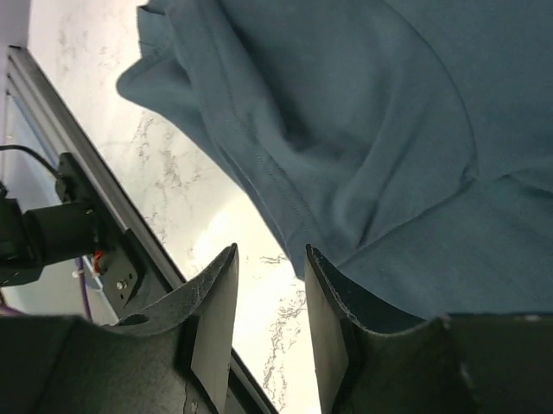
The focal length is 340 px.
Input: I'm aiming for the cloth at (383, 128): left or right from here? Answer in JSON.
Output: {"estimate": "right"}
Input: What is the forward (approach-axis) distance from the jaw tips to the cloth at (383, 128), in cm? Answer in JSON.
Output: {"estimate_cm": 5.6}
